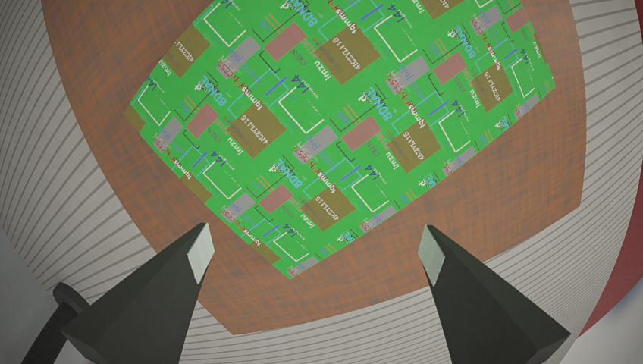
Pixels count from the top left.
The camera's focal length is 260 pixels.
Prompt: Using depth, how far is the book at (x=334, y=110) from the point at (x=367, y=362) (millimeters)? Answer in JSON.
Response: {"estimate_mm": 323}

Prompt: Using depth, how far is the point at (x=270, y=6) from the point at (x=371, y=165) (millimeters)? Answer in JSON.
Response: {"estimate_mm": 102}

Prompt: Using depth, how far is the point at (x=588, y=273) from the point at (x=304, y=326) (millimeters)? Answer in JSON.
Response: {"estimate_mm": 460}

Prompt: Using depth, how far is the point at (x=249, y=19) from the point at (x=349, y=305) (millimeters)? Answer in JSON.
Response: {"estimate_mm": 244}

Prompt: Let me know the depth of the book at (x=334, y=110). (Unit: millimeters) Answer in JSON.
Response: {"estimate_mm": 133}

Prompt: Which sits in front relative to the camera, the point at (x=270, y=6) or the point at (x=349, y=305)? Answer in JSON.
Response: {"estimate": "point at (x=270, y=6)"}

